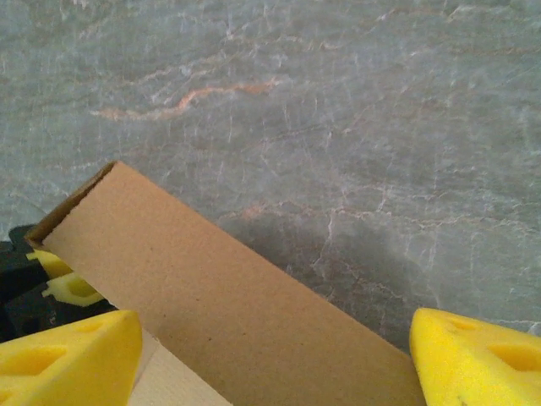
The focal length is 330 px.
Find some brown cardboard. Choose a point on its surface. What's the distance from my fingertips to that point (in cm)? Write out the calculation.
Where the fingertips would meet: at (275, 324), depth ≈ 9.3 cm
Brown cardboard: at (267, 342), depth ≈ 9.3 cm
Forward = object depth − fingertip depth = 9.3 − 9.3 = 0.0 cm
Right of the fingertips ≈ -0.2 cm
Down from the fingertips ≈ 0.5 cm
Straight-line distance = √(forward² + right² + down²) = √(0.0² + (-0.2)² + 0.5²) = 0.5 cm
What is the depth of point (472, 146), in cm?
22.1
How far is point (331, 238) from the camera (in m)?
0.238
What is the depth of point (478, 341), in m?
0.071
